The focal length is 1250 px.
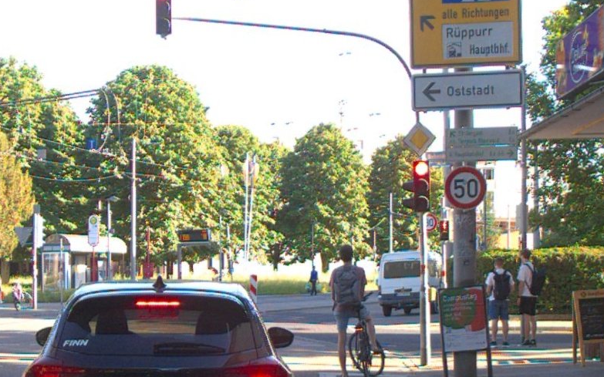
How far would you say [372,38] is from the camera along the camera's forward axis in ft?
69.0

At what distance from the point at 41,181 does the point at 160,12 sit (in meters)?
55.9

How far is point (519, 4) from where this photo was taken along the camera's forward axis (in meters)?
17.9

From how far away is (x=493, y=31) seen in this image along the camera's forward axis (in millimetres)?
17889

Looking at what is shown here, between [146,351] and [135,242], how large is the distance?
228 feet

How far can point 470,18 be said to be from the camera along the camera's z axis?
1794 centimetres

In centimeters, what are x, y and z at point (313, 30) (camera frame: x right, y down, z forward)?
(17, -250, 2102)

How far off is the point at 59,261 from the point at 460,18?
1696 inches

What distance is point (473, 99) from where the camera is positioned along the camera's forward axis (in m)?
17.8

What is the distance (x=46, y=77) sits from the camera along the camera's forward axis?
77539mm

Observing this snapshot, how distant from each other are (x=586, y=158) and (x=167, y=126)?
1504 inches

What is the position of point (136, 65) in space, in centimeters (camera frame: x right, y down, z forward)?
(-1038, -733, 7781)

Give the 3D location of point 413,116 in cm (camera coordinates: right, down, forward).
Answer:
(182, -112, 2092)

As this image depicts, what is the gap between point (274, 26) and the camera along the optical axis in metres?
21.0

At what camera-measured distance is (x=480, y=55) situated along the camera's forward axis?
17.9 metres

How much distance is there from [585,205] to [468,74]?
27085 millimetres

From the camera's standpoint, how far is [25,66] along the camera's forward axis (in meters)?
76.3
